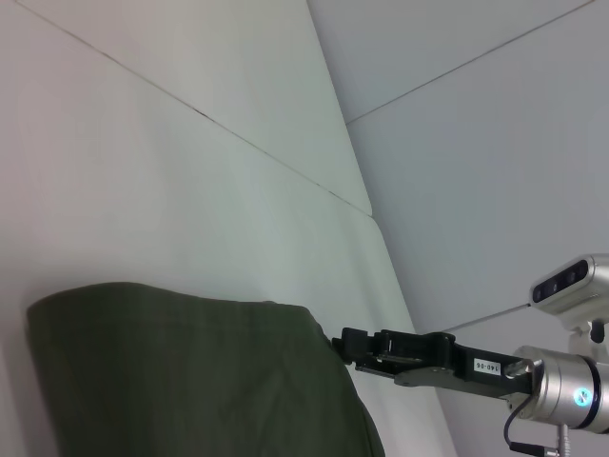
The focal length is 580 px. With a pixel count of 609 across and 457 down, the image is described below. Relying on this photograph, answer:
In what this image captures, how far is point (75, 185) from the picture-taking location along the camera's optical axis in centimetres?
32.5

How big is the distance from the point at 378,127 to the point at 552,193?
0.287m

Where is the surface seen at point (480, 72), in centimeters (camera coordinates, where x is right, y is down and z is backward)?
(27.6, -24.3, -88.9)

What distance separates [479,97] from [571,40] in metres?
0.144

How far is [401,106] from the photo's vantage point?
94.0 centimetres

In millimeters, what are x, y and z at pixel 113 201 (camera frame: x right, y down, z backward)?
(-111, -19, -349)

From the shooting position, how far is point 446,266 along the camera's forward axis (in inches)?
34.32

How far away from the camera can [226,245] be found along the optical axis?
0.451m

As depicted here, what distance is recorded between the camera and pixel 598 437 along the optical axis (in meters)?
0.754

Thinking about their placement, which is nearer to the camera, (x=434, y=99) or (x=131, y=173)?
(x=131, y=173)

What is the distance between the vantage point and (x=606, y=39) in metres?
0.816

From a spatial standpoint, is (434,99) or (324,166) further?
(434,99)

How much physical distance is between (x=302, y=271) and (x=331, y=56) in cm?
56.5

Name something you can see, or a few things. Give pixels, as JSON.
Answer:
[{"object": "shirt", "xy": [191, 382]}]

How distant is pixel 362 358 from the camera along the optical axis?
0.501 metres

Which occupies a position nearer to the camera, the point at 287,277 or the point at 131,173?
the point at 131,173

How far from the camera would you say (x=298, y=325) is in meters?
0.445

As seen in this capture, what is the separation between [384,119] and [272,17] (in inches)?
9.95
